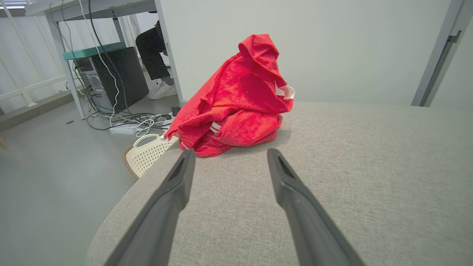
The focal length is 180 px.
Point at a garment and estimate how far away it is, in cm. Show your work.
Position in the image: (150, 41)
Edges: (147, 30), (159, 78)
Size in the image = √((159 - 147)² + (78 - 30)²) = 49 px
Actual size ≈ 36.3 cm
Depth = focal length · actual size / size in the image = 180 · 36.3 / 49 = 133.3 cm
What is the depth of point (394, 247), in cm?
16.1
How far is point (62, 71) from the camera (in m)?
1.77
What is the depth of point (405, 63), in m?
0.56
